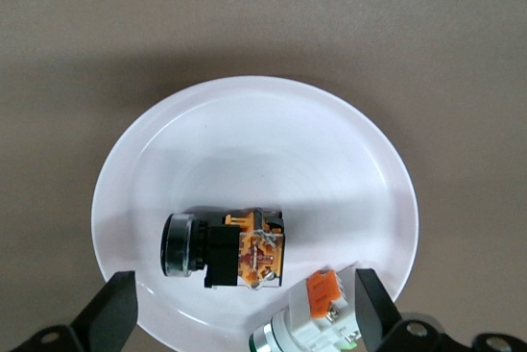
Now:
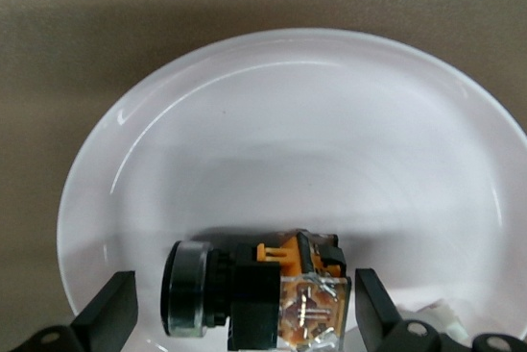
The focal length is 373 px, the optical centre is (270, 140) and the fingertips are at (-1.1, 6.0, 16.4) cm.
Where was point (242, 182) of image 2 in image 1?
[217, 173]
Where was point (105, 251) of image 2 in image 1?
[121, 222]
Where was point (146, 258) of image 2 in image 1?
[150, 226]
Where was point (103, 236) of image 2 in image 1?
[121, 211]
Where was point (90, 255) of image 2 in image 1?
[112, 224]
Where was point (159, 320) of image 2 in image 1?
[159, 265]
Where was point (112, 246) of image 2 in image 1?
[127, 219]
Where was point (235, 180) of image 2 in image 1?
[213, 171]
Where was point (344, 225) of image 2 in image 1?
[286, 204]
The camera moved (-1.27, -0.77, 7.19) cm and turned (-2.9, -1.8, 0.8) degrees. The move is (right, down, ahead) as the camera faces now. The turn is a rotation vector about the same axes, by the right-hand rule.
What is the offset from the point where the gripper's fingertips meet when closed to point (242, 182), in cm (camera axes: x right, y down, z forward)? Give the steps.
Same point in image 1: (217, 173)
Lens distortion: small
Corrected for the turn = (217, 173) rotated by (2.9, 1.8, -0.8) degrees = (229, 155)
Disparity in y = 155 - 182 = -27 px
Pixels from centre = 155 - 140 = 15 px
Depth = (focal length * move down - pixels from centre * move ahead) / disparity = (373 * (-0.77) - 15 * 7.19) / (-27) = (-287.21 - 107.85) / (-27) = -395.06 / (-27) = 14.6 cm
Right of the camera = (x - centre x) * depth / focal length = (242 - 270) * 14.6 / 373 = -1.1 cm
Down from the camera = (y - centre y) * depth / focal length = (182 - 140) * 14.6 / 373 = 1.6 cm
Offset = (right, down, depth) - fingertips = (-1.1, 1.6, 14.6) - (-1.1, 6.0, 16.4) = (0.0, -4.4, -1.8) cm
If I closed now, would that point be between the fingertips? no
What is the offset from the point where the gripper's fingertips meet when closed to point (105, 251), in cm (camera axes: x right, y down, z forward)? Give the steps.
Same point in image 1: (121, 222)
Lens distortion: small
Corrected for the turn = (121, 222) rotated by (2.9, 1.8, -0.8) degrees = (137, 204)
Disparity in y = 204 - 251 = -47 px
Pixels from centre = 204 - 140 = 64 px
Depth = (focal length * move down - pixels from centre * move ahead) / disparity = (373 * (-0.77) - 64 * 7.19) / (-47) = (-287.21 - 460.16) / (-47) = -747.37 / (-47) = 15.9 cm
Right of the camera = (x - centre x) * depth / focal length = (105 - 270) * 15.9 / 373 = -7.0 cm
Down from the camera = (y - centre y) * depth / focal length = (251 - 140) * 15.9 / 373 = 4.7 cm
Offset = (right, down, depth) - fingertips = (-7.0, 4.7, 15.9) - (-1.1, 6.0, 16.4) = (-5.9, -1.3, -0.5) cm
If I closed now, would that point be between the fingertips? no
